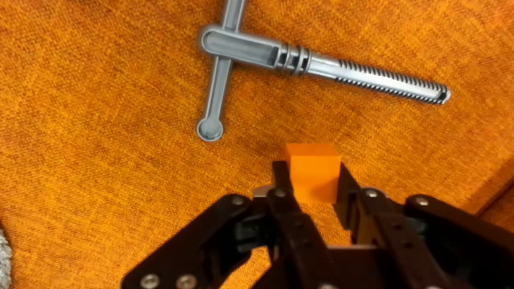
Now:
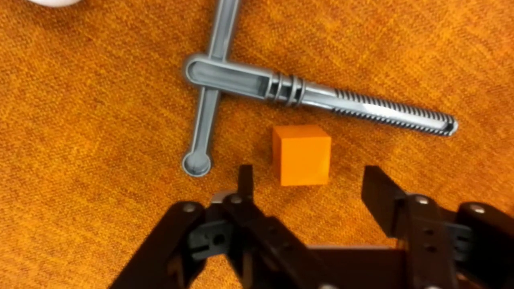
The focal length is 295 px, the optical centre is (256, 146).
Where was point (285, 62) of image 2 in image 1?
[292, 33]
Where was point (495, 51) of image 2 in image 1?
[487, 25]
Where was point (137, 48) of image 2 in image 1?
[154, 19]
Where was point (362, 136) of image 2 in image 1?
[362, 104]
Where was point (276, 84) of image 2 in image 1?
[284, 54]
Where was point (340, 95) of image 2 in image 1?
[343, 65]
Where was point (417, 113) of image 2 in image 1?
[414, 83]
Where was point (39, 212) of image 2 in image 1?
[64, 175]
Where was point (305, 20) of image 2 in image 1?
out of view
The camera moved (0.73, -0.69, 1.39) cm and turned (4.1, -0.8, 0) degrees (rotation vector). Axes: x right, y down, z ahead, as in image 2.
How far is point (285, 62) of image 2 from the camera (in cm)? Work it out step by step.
Same point in image 1: (292, 33)
Lens distortion: small
Without the rotation = (292, 33) rotated by (-4.1, 0.8, 0) degrees = (295, 56)
Shift in x = 295 - 285 = 10 px
Pixels from centre = 295 - 256 = 39 px
Depth = (focal length × move right - pixels from centre × move ahead) / shift = (295 × 0.73 - 39 × 1.39) / 10 = (215.35 - 54.21) / 10 = 161.14 / 10 = 16.1 cm
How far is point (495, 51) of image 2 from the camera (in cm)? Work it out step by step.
Same point in image 1: (487, 25)
Lens distortion: small
Without the rotation = (487, 25) rotated by (-4.1, 0.8, 0) degrees = (488, 48)
Shift in x = 488 - 495 = -7 px, too small to triangulate
Depth by eye ≈ 15.9 cm
